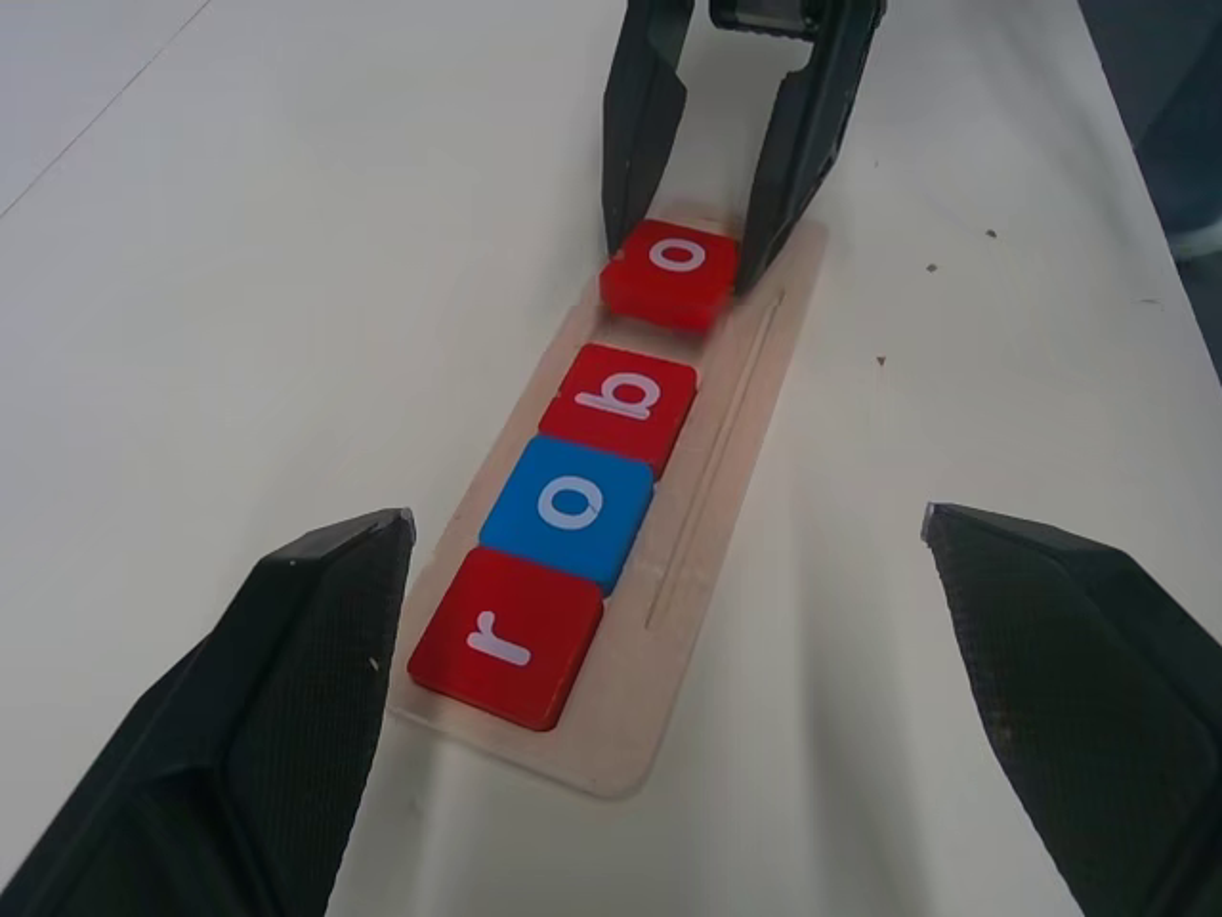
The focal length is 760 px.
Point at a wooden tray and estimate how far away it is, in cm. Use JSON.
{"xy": [600, 749], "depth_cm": 14.3}
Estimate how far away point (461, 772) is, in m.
0.14
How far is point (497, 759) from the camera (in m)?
0.14
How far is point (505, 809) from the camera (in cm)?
13.7
